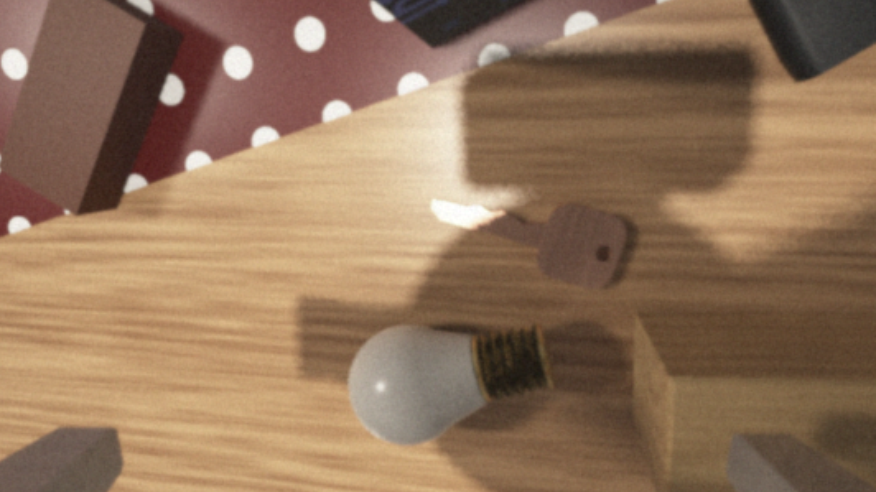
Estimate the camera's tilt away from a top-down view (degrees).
14
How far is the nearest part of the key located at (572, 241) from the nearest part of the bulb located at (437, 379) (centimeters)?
1.2
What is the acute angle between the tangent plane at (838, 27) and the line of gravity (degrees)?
89
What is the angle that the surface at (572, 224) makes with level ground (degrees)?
0
